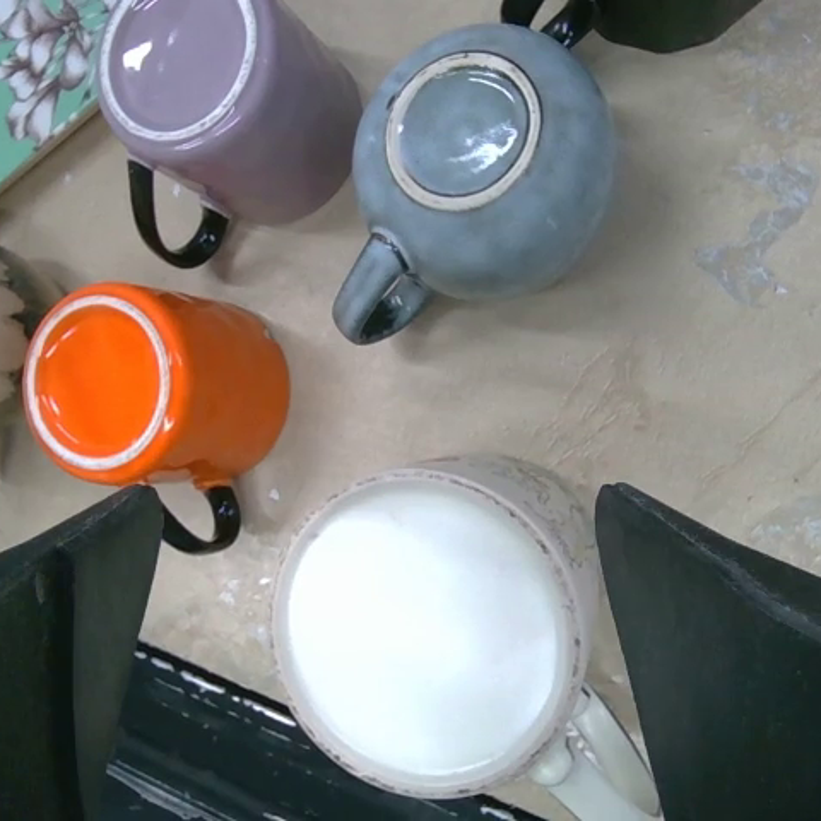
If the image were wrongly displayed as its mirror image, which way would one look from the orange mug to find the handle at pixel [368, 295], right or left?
Left.
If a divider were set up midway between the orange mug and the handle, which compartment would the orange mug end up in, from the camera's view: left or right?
Left.
